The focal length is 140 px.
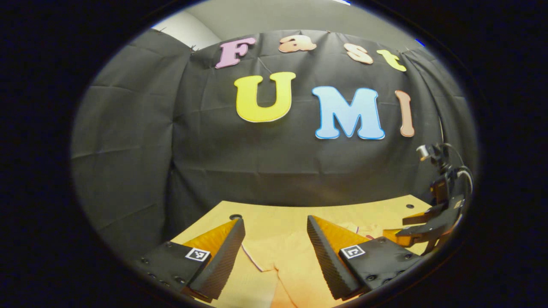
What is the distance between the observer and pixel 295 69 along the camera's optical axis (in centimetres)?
67.5

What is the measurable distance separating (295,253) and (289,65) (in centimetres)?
105.9

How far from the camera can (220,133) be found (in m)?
0.736

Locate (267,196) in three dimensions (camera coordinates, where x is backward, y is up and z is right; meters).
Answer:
(-0.721, -0.251, -0.033)

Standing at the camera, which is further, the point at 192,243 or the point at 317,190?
the point at 317,190

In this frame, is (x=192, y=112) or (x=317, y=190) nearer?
(x=317, y=190)

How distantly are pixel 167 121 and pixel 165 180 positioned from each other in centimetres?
46.9

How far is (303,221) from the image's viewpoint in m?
0.511

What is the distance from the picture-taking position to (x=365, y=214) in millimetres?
481

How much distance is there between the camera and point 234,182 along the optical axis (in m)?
0.739

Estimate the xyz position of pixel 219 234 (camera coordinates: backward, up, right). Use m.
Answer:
(-0.103, -0.084, -0.051)

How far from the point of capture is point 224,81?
73.5cm

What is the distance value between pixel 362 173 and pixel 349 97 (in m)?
0.473

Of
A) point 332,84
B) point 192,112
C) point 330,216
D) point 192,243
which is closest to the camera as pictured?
point 192,243

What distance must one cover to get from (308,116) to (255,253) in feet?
2.369

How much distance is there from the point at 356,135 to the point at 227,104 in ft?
2.492

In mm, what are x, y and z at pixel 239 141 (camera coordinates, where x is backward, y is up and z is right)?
(-727, 93, -187)

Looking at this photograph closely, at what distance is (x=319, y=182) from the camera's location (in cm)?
66.9

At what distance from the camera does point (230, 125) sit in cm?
72.9

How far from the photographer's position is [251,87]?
709 mm

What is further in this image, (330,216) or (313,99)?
(313,99)

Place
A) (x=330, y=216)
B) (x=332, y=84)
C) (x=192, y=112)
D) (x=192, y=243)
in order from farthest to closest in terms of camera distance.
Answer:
(x=192, y=112)
(x=332, y=84)
(x=330, y=216)
(x=192, y=243)

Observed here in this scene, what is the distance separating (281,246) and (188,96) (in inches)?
44.14
